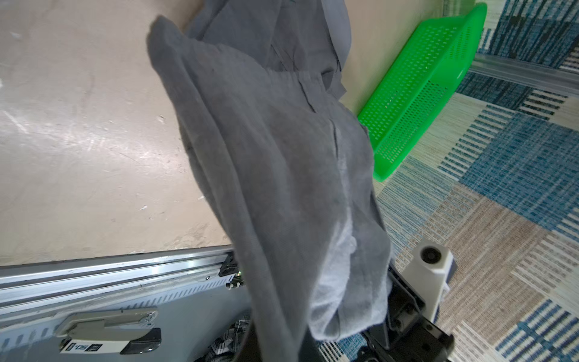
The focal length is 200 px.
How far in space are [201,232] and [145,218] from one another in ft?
0.361

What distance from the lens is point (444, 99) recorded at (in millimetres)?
585

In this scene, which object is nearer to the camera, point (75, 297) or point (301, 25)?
point (301, 25)

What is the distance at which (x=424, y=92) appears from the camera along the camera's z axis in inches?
24.01

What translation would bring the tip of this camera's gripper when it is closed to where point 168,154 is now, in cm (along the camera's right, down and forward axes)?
(-13.9, -7.6, 16.6)

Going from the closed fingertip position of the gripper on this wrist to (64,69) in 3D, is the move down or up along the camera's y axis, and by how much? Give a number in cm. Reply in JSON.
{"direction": "up", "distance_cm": 13.2}

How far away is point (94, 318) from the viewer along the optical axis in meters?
0.315

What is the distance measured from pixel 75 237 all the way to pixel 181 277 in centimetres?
21.6

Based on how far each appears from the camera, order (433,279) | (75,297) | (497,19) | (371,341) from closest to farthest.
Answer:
(371,341), (433,279), (75,297), (497,19)

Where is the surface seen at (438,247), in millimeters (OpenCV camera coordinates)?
(199, 84, 250)

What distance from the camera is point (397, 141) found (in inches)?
24.98

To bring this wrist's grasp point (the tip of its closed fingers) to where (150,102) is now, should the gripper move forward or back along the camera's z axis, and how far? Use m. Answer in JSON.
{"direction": "forward", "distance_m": 0.123}

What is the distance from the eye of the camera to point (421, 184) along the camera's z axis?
0.625 metres

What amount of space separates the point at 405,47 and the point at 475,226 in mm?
470

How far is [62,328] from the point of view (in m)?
0.288

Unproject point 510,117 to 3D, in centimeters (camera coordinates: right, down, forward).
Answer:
(61.9, -14.2, 53.8)

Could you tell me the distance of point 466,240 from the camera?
54.4 cm

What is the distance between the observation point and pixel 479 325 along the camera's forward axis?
19.78 inches

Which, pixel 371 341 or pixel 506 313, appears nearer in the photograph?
pixel 371 341

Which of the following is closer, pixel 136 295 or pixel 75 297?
pixel 75 297

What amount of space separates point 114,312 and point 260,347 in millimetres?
426

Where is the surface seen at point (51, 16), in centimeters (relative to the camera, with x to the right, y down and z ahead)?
(-16.7, -11.0, 14.9)

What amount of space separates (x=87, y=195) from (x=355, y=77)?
0.474 meters

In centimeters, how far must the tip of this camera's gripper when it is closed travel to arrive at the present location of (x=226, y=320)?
74.3

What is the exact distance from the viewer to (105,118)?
200 mm

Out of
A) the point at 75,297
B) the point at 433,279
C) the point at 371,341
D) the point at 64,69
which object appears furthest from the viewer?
the point at 75,297

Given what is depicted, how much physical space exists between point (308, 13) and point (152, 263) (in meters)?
0.430
